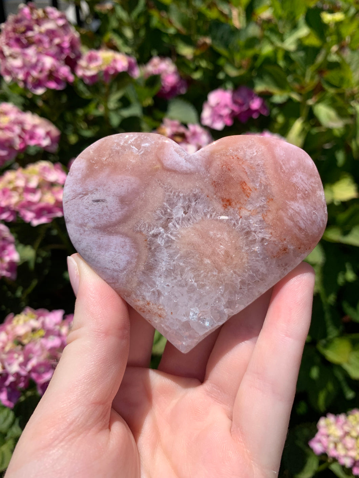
<question>How long would the hydrangea bloom cluster at (x=231, y=107) be if I held it up to a ruler in centimeters?</question>
<answer>11.0</answer>
<question>Quick one: depth of the hydrangea bloom cluster at (x=231, y=107) in centimeters?</question>
<answer>95.2</answer>
